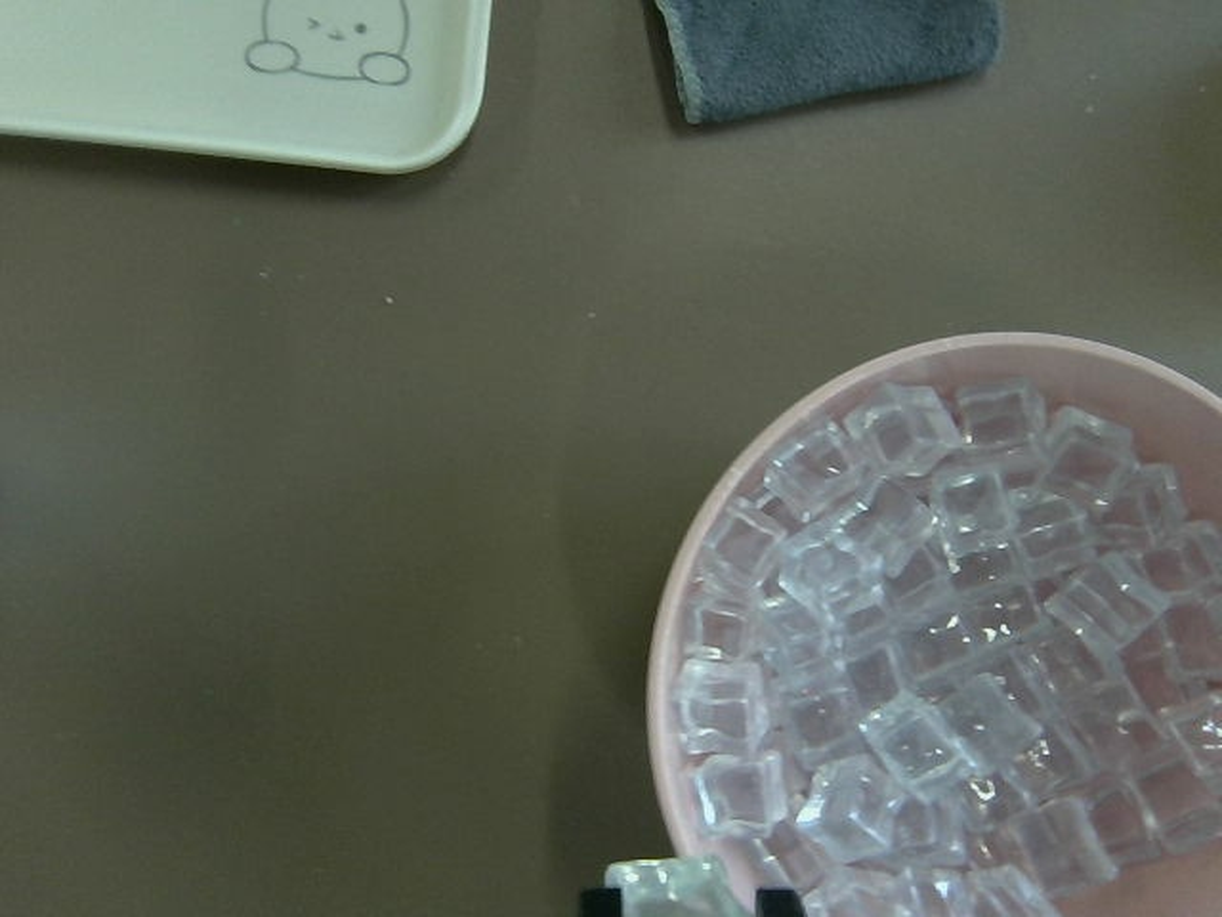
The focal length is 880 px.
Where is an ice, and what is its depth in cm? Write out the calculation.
Position in the image: (902, 425)
Opposite edges: (873, 455), (938, 399)
Size in pixels = √((938 - 873)² + (455 - 399)²) = 86 px
Actual size ≈ 2.5 cm
Distance from the camera = focal length · actual size / size in pixels = 880 · 2.5 / 86 = 25.6 cm
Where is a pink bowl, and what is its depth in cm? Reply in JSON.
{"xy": [1173, 415], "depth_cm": 24.8}
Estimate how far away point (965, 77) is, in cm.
33.9
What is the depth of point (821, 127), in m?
0.34
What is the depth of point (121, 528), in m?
0.32
